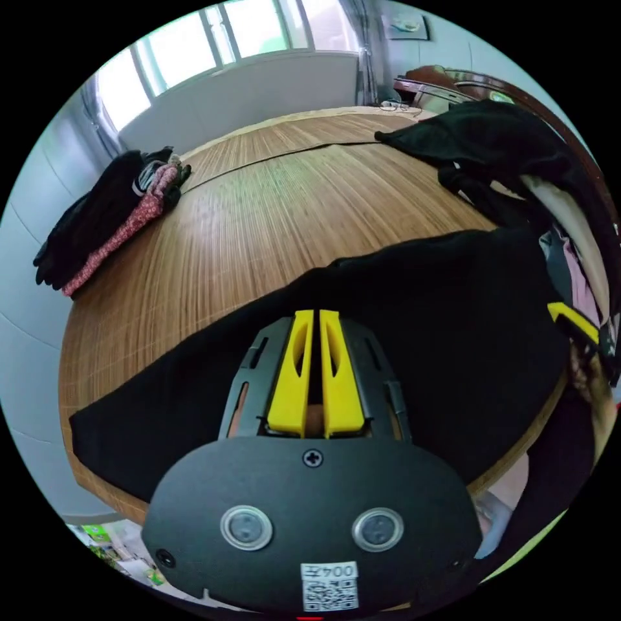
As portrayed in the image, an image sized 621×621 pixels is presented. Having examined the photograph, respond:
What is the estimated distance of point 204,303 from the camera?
204 millimetres

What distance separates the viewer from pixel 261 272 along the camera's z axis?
20.9 centimetres

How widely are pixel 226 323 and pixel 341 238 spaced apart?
0.17 meters

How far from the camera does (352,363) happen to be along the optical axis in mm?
84

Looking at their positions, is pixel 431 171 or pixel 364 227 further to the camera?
pixel 431 171

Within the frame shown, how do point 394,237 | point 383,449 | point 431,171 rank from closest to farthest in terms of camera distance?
point 383,449
point 394,237
point 431,171

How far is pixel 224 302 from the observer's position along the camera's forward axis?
0.20 meters

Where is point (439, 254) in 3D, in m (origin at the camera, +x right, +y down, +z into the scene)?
(0.126, -0.061, 0.149)

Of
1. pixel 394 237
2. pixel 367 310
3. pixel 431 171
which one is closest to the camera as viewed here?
pixel 367 310

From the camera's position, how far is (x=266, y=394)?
0.228ft

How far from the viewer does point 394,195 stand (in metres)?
0.25

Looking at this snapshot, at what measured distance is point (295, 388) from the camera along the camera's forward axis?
7.3 centimetres

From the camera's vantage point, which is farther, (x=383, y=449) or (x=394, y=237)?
(x=394, y=237)

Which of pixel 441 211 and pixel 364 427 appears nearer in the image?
pixel 364 427

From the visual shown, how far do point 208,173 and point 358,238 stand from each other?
512 millimetres

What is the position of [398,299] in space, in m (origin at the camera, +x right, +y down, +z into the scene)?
(0.072, -0.015, 0.143)

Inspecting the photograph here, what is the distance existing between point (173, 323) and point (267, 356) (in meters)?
0.20

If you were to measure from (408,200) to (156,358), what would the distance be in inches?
17.32

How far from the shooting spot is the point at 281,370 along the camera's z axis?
8.1 centimetres

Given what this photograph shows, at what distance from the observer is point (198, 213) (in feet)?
0.95

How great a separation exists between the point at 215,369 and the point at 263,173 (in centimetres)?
39.8

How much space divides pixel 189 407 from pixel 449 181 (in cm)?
52.6

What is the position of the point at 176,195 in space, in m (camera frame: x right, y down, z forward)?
(-0.351, -0.313, 0.328)
